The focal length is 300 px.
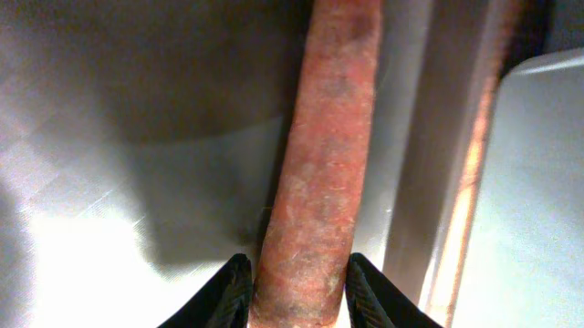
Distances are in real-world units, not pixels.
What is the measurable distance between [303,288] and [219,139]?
1.95 inches

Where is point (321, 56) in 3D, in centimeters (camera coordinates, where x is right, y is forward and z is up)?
(0.8, 8.5, 3.1)

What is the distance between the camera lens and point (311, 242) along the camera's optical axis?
0.082 metres

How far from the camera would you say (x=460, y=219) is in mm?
125

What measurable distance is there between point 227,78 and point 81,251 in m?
0.068

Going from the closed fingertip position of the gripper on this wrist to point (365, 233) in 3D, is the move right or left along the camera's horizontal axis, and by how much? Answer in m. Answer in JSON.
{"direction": "right", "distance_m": 0.027}

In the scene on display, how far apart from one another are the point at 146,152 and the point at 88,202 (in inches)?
0.88

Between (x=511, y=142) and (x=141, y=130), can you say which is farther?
(x=511, y=142)

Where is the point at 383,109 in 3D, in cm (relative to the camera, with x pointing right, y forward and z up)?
(3.0, 10.1, 1.9)

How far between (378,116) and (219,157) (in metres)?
0.054

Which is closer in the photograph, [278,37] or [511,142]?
[278,37]

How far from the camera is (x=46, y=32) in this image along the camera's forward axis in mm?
74

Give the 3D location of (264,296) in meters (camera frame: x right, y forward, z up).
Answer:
(-0.009, 0.084, -0.037)

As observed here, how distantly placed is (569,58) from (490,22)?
0.088ft

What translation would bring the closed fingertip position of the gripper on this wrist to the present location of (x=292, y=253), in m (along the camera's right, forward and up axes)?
(0.000, -0.013, 0.009)

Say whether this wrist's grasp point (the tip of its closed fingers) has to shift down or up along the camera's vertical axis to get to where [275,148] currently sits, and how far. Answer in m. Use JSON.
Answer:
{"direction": "up", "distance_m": 0.039}

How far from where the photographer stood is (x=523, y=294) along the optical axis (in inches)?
4.18

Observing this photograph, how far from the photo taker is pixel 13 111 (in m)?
0.077

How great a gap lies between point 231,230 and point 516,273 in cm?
10.5

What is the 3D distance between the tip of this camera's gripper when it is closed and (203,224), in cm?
3.2

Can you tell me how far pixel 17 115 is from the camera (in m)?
0.077

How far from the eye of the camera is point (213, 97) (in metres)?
0.087

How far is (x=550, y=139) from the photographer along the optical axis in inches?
3.87

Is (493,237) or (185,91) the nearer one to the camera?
(185,91)

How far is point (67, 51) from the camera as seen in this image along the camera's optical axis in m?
0.076
